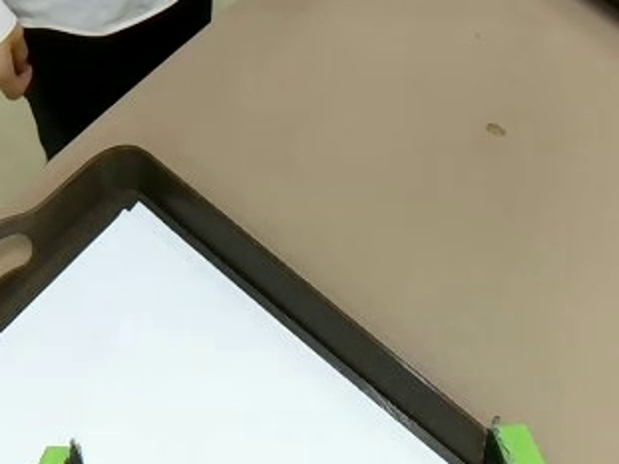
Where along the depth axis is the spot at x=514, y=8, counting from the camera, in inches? That's 24.5in.
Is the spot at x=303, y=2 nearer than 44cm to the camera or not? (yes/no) no
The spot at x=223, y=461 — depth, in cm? Roughly 43.4cm from the viewpoint.
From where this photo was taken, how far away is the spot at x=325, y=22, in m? I'd estimate 0.591m.
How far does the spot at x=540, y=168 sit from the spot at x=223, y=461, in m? Straight line: 0.328m.
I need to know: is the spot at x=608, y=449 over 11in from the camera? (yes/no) yes
